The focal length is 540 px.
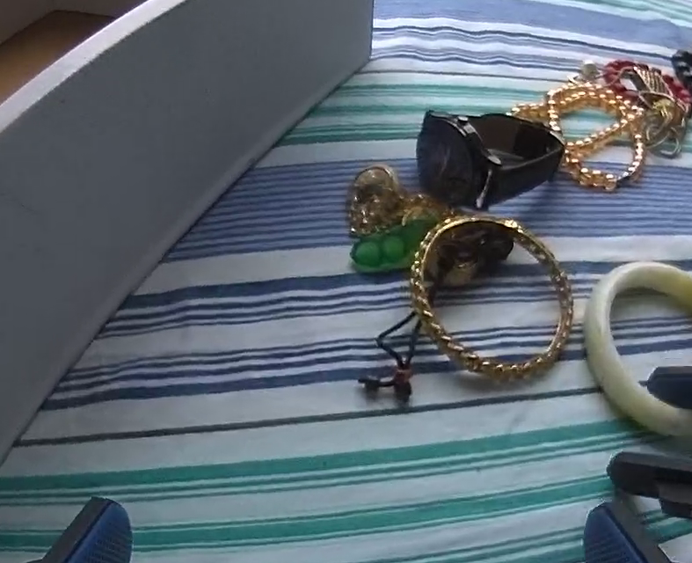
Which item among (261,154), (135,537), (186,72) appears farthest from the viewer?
(261,154)

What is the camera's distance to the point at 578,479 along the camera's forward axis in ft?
0.533

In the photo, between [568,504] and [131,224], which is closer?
[568,504]

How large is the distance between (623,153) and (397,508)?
22.3cm

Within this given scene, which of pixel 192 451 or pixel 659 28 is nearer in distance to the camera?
pixel 192 451

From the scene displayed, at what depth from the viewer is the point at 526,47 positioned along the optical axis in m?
0.322

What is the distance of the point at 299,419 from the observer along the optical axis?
0.176 meters

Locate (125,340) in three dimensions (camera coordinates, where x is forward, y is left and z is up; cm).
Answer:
(19.3, 8.3, -2.1)

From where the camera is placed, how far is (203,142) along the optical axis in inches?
8.14

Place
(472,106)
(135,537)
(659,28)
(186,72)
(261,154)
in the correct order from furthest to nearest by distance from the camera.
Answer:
(659,28) → (472,106) → (261,154) → (186,72) → (135,537)

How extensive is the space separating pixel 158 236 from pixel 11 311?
0.071 m

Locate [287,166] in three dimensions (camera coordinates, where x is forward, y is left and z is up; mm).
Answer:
(247, 27, 53)

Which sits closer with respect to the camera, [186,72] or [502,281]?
[186,72]

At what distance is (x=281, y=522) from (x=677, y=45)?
17.41 inches

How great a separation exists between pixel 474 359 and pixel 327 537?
0.251 feet

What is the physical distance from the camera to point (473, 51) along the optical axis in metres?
0.315

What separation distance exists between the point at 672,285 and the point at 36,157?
24.0 centimetres

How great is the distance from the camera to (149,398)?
0.179 metres

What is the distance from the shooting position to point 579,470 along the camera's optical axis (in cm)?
16.5

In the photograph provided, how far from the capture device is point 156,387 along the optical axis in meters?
0.182

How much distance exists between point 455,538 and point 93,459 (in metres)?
0.124

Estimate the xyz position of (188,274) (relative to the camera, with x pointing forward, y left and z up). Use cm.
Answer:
(21.1, 6.2, 0.4)

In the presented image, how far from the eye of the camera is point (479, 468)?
0.544 feet
